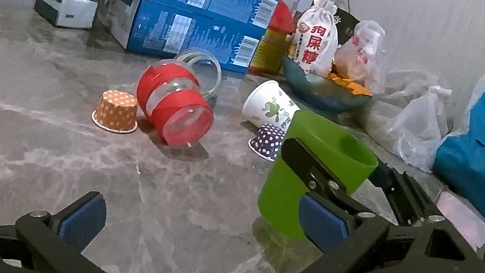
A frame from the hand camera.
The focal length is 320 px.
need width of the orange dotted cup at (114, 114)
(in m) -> 0.045
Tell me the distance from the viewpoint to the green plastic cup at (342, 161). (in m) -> 0.197
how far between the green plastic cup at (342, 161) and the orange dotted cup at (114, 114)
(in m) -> 0.216
